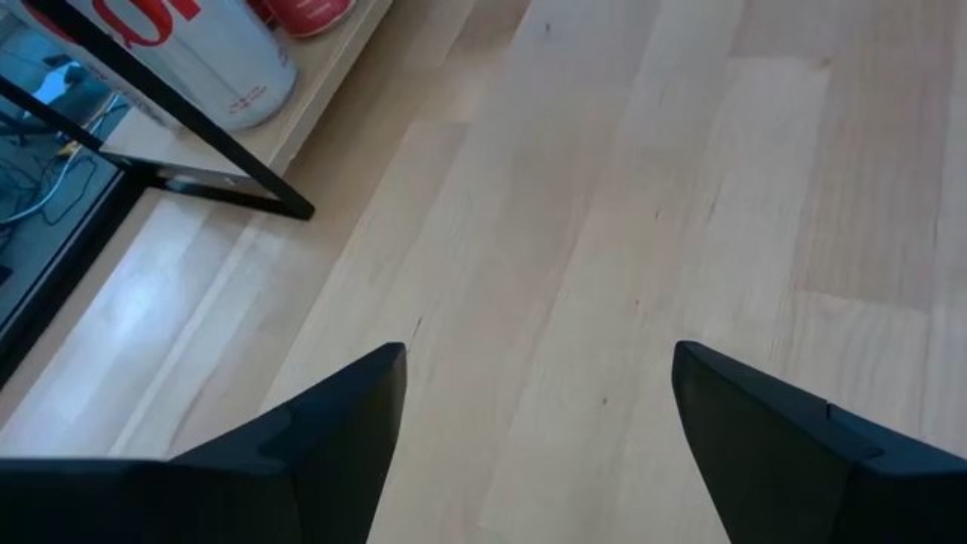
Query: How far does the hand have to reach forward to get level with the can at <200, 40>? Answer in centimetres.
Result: approximately 18.3 centimetres
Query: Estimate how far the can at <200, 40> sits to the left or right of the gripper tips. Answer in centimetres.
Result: left by 16.1 centimetres
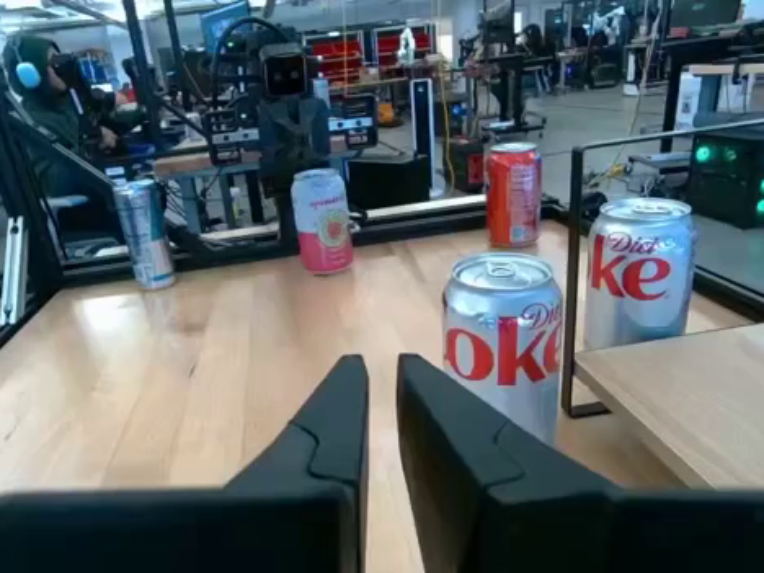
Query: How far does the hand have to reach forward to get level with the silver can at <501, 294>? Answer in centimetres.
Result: approximately 14.4 centimetres
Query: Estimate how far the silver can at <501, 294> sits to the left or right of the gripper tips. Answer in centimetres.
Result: right by 7.4 centimetres
